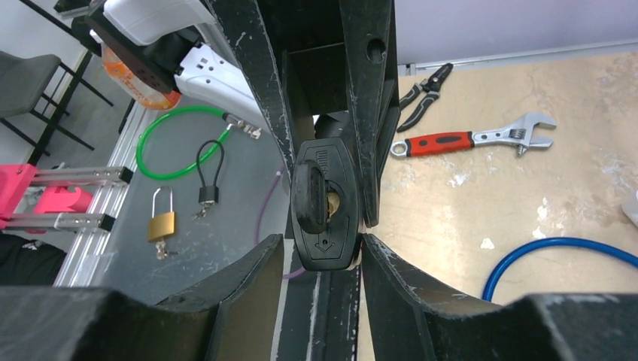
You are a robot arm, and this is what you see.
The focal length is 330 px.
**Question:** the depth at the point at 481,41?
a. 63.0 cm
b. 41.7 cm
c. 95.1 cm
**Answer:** a

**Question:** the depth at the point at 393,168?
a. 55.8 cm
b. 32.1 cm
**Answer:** a

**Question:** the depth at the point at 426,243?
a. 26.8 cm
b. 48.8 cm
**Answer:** b

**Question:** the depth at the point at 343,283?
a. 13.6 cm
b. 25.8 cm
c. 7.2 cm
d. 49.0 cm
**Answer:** d

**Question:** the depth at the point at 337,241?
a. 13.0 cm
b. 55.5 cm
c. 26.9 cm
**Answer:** a

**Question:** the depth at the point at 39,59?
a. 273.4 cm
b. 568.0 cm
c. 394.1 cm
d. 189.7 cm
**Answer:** d

